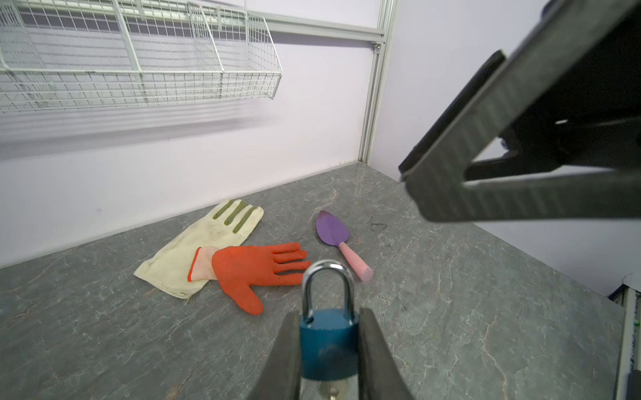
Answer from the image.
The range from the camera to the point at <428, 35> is 63 centimeters.
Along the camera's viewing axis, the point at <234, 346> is 32 centimeters out.
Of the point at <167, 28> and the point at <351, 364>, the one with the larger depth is the point at <167, 28>.
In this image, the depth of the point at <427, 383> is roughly 30 centimeters.
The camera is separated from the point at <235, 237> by 48 centimeters.
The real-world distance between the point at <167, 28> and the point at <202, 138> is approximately 21 centimeters.
